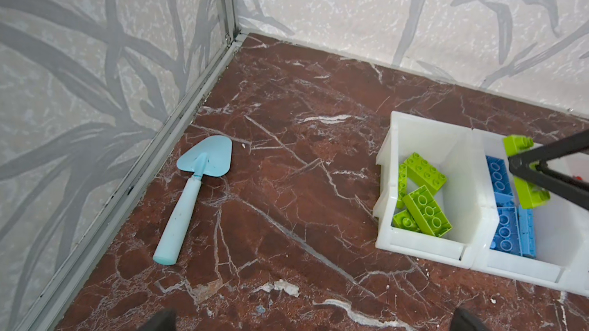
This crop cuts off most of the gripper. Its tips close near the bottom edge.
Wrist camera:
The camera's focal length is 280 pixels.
<question>lateral delta fingertips to the lime green lego located at 531,193</question>
<answer>Right 8.0 in.</answer>
<question>Moving forward 2.7 in along where it's aimed, does the hand stay short of the lime green lego located at 531,193?</question>
<answer>Yes.</answer>
<question>Estimate how far the light blue toy shovel located at 197,188 sits to the left or right of the gripper tips.</question>
<answer>Left 5.8 in.</answer>
<question>Could you estimate how far the light blue toy shovel located at 197,188 is from the camera?</question>
<answer>14.4 in.</answer>
